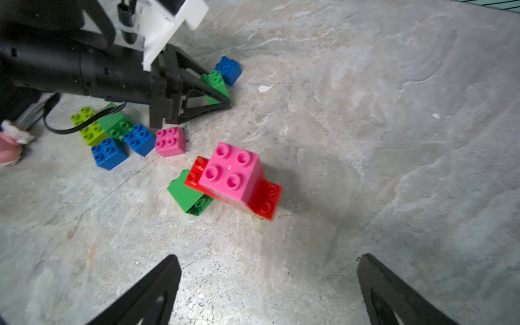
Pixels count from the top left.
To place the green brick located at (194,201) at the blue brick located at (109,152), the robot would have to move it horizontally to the left in the image.
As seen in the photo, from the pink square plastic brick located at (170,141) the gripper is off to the right.
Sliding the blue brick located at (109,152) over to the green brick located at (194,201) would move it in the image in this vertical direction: down.
